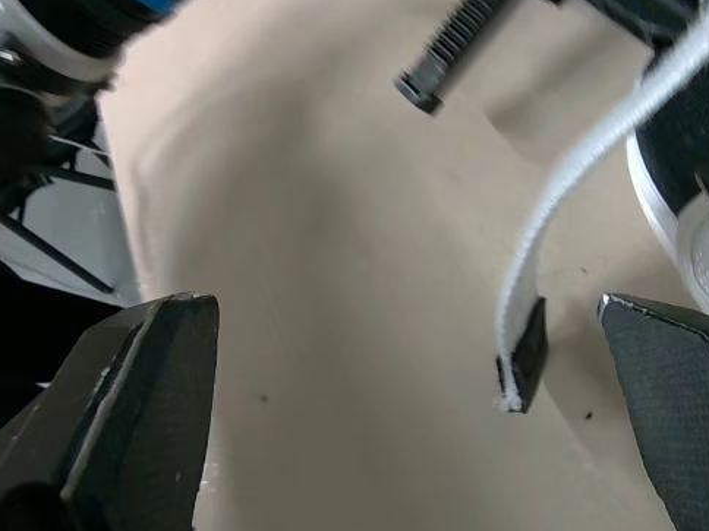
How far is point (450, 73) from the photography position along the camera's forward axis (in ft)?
0.512

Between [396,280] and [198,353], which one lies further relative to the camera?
[396,280]

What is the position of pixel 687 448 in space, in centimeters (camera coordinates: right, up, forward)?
(4.4, -2.4, 7.6)

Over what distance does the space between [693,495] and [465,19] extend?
0.122m

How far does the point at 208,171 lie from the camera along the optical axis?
0.872 feet

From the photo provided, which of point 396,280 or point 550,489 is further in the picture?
point 396,280

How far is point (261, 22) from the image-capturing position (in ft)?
0.959

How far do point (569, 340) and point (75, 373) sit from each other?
0.369 ft

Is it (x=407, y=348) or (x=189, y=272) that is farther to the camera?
(x=189, y=272)

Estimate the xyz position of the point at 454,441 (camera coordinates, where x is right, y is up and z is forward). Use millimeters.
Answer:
(25, -45, 146)

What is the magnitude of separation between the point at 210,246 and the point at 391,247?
0.302 ft

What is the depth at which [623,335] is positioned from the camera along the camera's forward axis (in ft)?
0.309

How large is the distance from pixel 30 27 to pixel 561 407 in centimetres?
20.5

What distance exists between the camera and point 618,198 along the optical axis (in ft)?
0.484

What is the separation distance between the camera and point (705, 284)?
115 millimetres

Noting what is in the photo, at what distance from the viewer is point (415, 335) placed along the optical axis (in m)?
0.167

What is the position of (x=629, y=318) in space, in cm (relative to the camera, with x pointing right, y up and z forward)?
(4.4, -0.9, 9.3)

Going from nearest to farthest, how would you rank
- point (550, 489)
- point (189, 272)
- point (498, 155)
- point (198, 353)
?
point (198, 353) < point (550, 489) < point (498, 155) < point (189, 272)

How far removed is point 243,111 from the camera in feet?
0.886

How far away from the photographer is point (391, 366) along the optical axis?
0.167 metres

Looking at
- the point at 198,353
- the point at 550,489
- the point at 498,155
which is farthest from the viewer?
the point at 498,155

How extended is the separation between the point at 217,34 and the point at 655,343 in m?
0.296

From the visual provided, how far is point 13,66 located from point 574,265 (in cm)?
20.0
